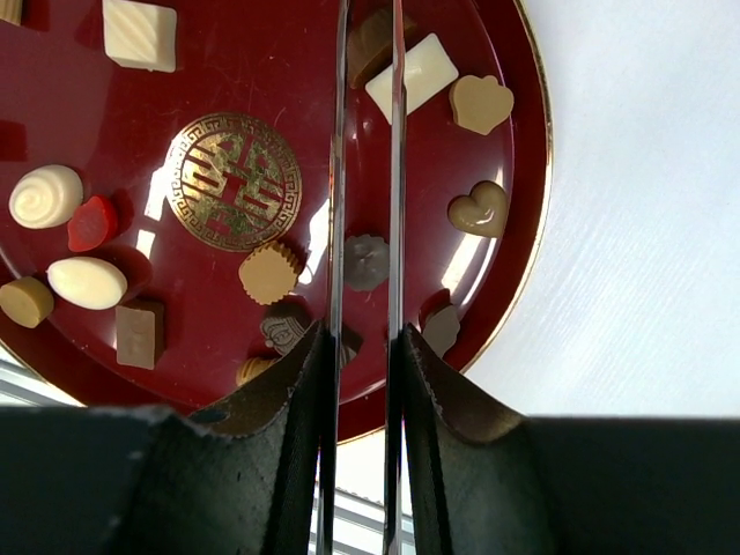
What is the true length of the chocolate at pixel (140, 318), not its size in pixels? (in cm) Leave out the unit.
3.8

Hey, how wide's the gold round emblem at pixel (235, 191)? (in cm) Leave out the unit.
6.6

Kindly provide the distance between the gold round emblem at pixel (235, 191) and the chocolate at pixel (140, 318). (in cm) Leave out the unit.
8.5

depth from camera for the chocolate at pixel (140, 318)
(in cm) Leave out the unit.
23.9

